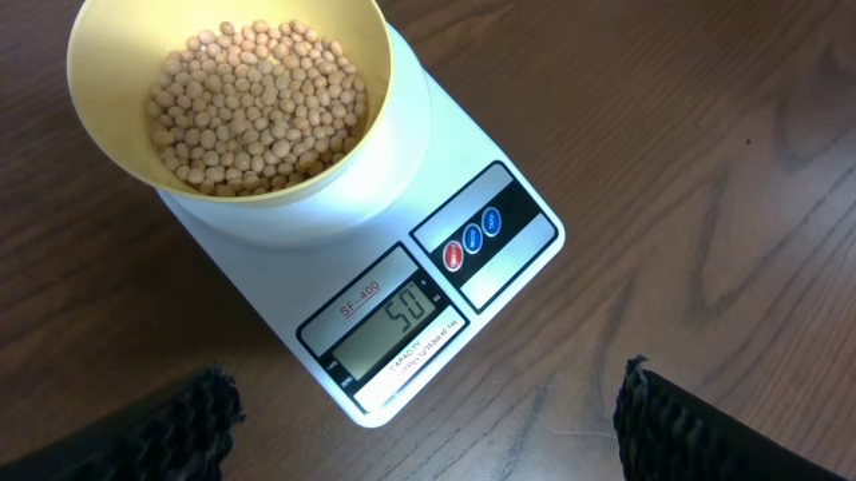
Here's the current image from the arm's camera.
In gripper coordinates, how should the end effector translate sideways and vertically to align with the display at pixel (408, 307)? Left 1.1 cm, then down 5.3 cm.
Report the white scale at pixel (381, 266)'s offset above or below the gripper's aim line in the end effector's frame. Down 3.5 cm.
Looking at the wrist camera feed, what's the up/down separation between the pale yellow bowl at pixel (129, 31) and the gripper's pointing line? Up 7.2 cm.
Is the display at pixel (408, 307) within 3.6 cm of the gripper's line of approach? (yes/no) No.
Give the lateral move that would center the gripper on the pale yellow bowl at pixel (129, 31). Left 12.0 cm.
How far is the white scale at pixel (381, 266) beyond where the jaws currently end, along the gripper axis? Approximately 11.9 cm.
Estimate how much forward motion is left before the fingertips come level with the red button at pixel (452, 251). Approximately 13.2 cm.
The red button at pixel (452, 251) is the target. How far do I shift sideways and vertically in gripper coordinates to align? Right 1.1 cm, then down 3.3 cm.
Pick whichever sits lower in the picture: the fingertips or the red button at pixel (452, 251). The fingertips.
